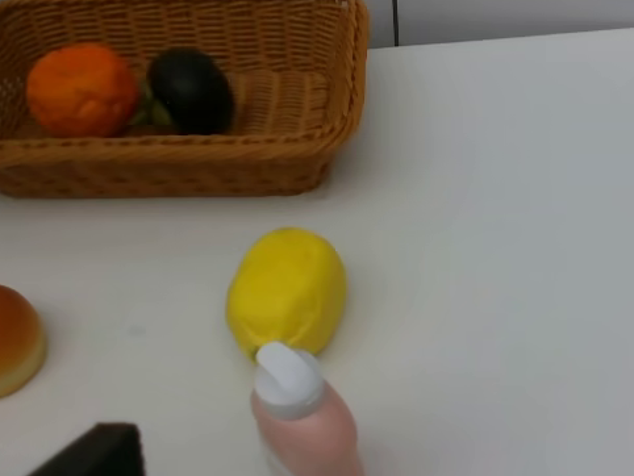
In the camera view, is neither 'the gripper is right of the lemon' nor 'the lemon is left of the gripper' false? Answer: yes
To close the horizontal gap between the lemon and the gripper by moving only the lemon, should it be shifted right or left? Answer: right
